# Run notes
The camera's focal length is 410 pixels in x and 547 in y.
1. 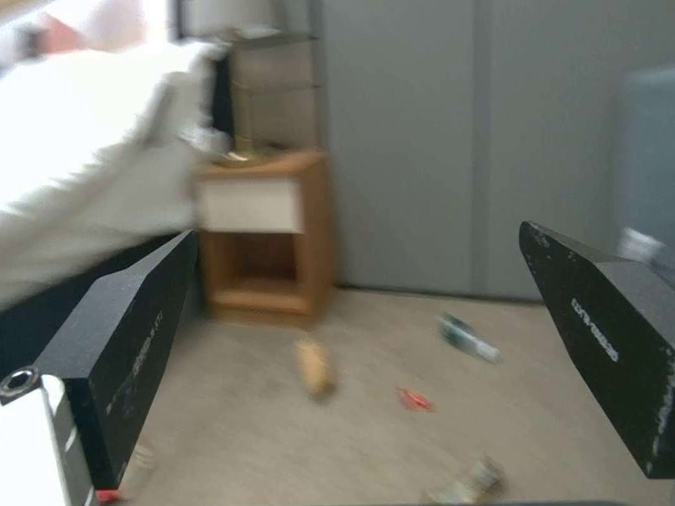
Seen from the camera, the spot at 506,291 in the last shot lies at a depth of 1.4 m.
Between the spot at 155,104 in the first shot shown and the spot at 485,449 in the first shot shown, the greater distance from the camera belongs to the spot at 155,104 in the first shot shown.
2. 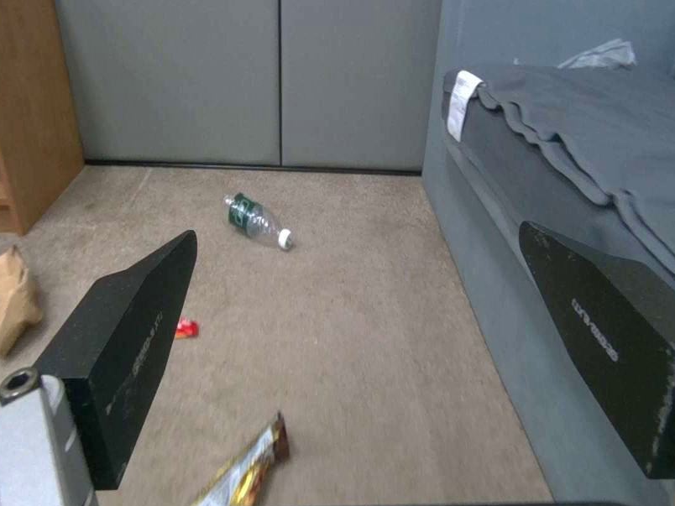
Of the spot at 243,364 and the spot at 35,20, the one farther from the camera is the spot at 35,20.
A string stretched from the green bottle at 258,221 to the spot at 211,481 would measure 0.5 m.
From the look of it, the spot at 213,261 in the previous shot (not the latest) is 1.5 m from the camera.
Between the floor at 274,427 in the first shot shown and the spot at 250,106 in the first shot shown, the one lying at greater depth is the spot at 250,106 in the first shot shown.
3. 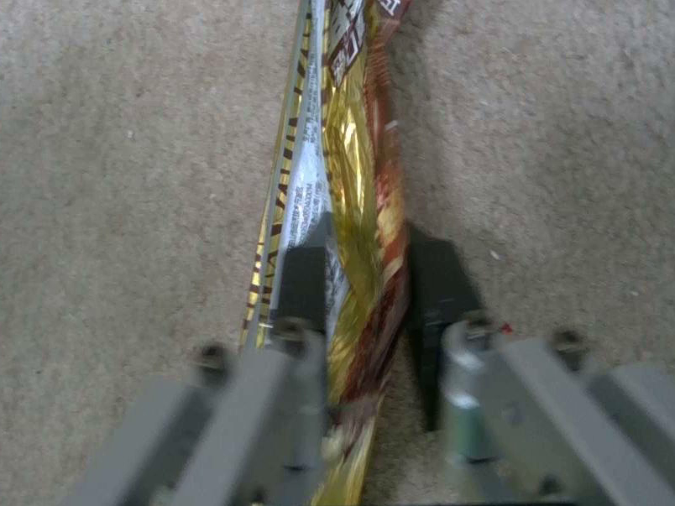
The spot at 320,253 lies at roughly 0.1 m from the camera.
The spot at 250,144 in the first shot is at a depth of 1.5 m.
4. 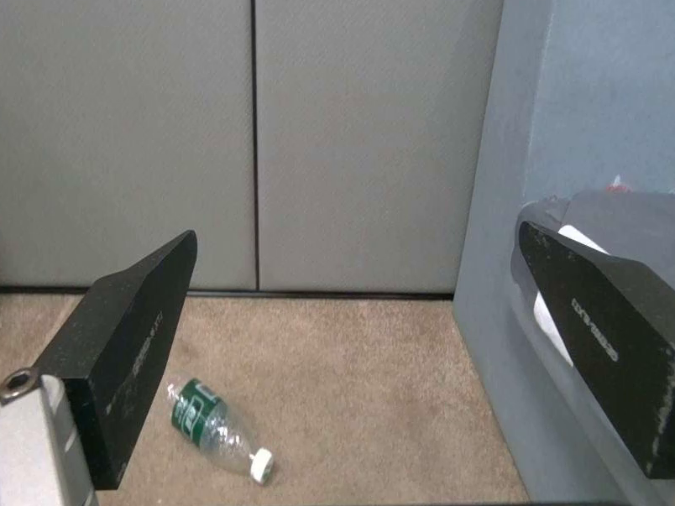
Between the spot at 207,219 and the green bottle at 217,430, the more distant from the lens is the spot at 207,219.
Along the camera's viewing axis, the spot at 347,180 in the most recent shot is 0.7 m out.
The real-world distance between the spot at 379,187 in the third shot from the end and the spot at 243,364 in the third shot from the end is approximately 0.6 m.
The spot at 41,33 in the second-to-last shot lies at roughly 0.2 m from the camera.
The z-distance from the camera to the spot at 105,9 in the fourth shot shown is 0.6 m.
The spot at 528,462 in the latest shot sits 0.6 m from the camera.
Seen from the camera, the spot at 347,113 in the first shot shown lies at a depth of 1.3 m.
